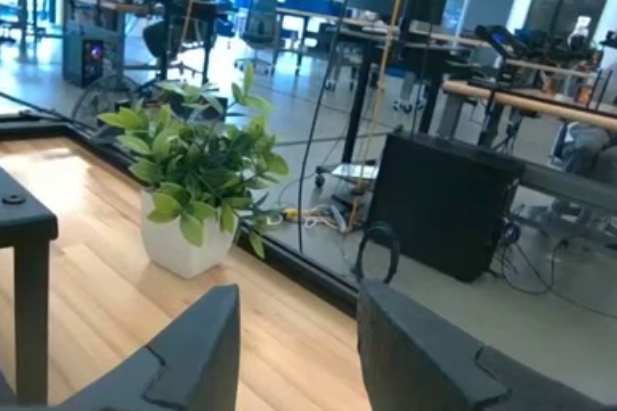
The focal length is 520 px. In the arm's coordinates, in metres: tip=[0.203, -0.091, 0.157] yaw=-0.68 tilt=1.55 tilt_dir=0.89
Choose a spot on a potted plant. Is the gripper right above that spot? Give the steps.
Potted plant: pixel (204, 161)
Going straight down, the gripper lands: below the picture
Error right in the picture: about -0.042 m
Error up in the picture: about 0.305 m
Picture right, in the arm's axes = (cos(yaw), sin(yaw)) = (cos(-0.68), sin(-0.68)) = (0.778, -0.629)
Picture up, in the arm's axes = (-sin(yaw), cos(yaw)) = (0.629, 0.778)
Move = error right * picture right + error up * picture up = -0.042 * (0.778, -0.629) + 0.305 * (0.629, 0.778) = (0.159, 0.264) m
Target = tip + move = (0.203, -0.091) + (0.159, 0.264) = (0.362, 0.173) m
Distance to move = sqrt(0.159^2 + 0.264^2) = 0.308 m
Lined up (within 0.02 m)? 0.308 >= 0.02, so no
